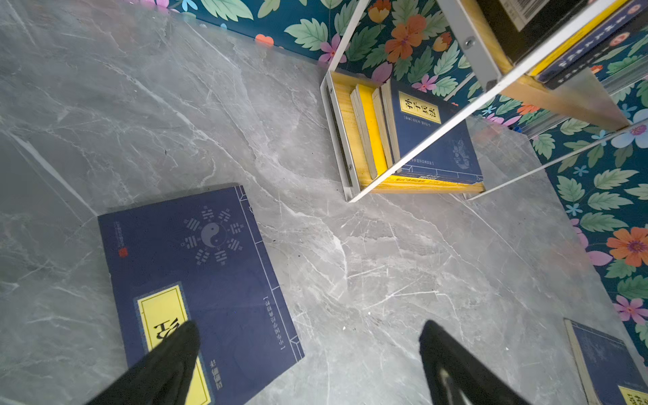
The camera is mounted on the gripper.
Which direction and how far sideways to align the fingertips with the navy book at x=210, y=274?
96 mm left
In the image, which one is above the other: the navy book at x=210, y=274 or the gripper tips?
the navy book at x=210, y=274
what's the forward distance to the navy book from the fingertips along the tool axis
109 mm
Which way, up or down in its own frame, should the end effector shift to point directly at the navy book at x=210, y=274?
down
